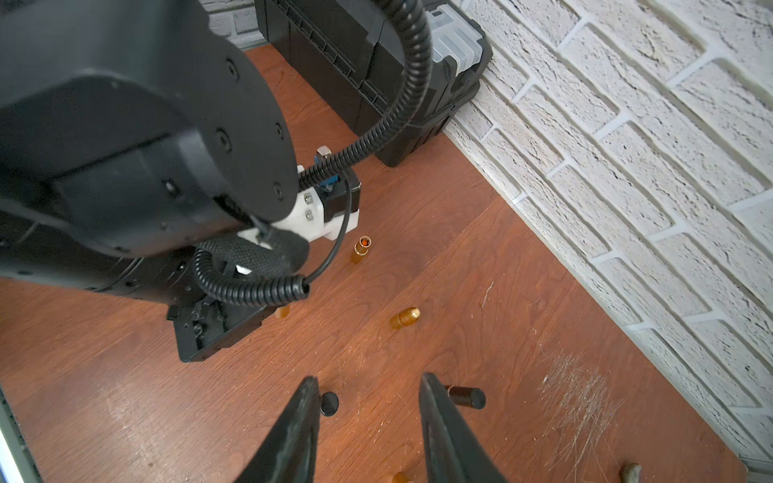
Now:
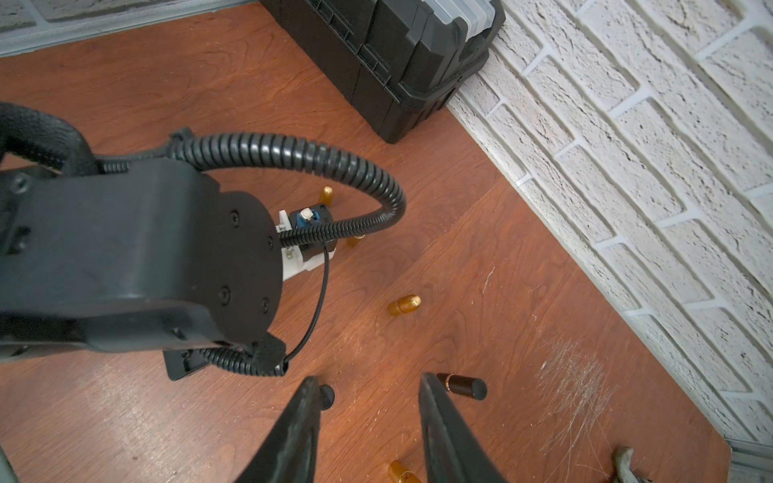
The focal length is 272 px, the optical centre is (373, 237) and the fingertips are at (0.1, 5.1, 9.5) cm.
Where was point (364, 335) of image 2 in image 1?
[367, 348]
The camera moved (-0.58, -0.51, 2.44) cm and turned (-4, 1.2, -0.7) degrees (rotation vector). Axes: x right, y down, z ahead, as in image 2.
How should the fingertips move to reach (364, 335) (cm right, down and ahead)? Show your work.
Same point in image 1: (367, 348)
Lens distortion: small
Without the rotation = (367, 348) rotated by (4, -1.2, 0.7) degrees = (360, 326)
Parallax in y = 326 - 335 = -9 px, too small to triangulate
Estimated depth ~ 35.6 cm
Right of the camera ~ -1.1 cm
Down from the camera ~ 12.0 cm
From the fingertips = (right, down, depth) - fingertips = (-1.1, 12.0, 35.6) - (0.1, 5.1, 9.5) = (-1.2, 6.9, 26.1) cm
Is that point where the fingertips would close? no
